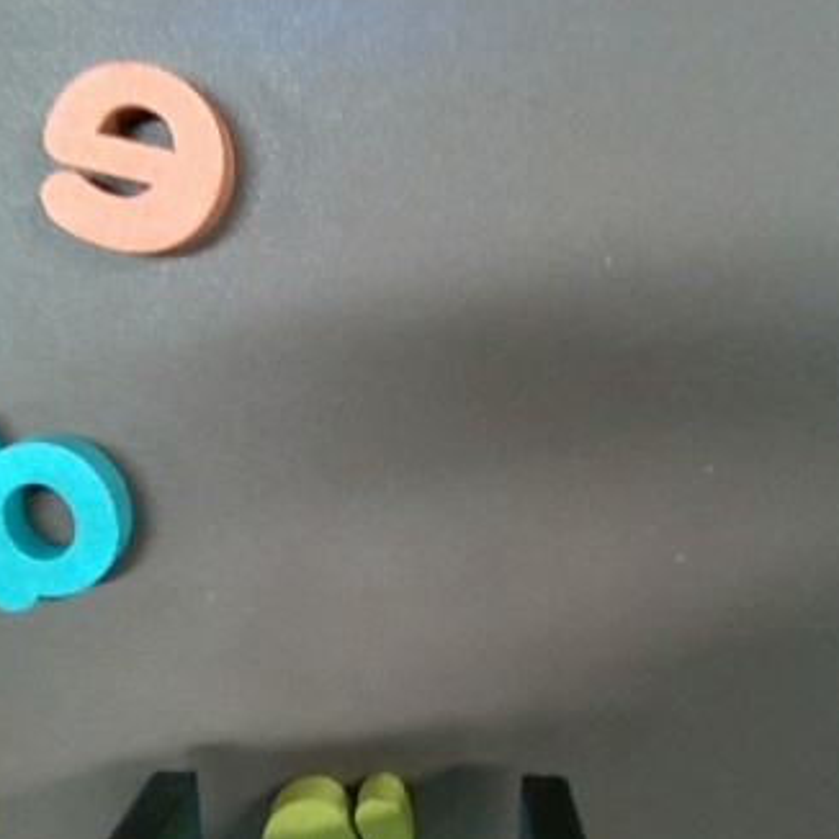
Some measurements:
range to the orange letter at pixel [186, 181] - 13.8 cm
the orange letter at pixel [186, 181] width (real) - 2.5 cm
